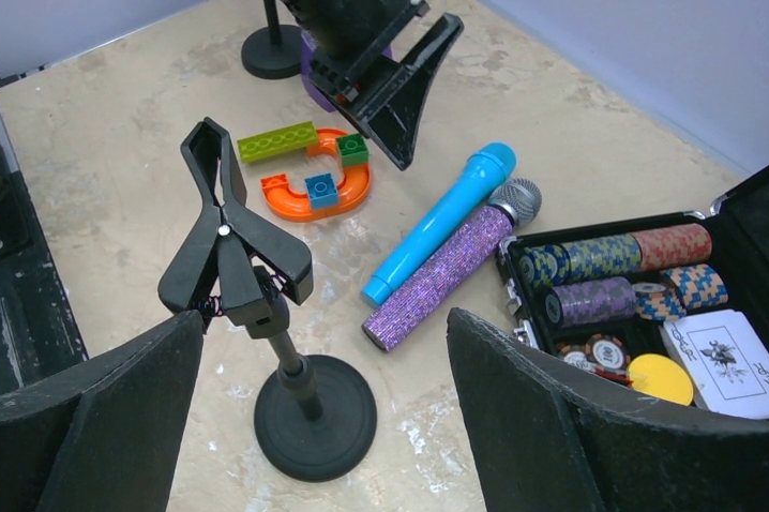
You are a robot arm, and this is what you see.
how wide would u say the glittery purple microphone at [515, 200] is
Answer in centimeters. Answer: 3.8 centimeters or so.
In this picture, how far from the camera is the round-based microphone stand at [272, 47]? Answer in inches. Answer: The depth is 26.3 inches.
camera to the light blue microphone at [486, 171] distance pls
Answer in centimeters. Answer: It's 49.6 centimeters away.
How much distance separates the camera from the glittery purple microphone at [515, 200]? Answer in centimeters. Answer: About 47.1 centimeters.
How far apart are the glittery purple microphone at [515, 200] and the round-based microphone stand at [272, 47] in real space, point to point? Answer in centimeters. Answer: Approximately 41.5 centimeters.
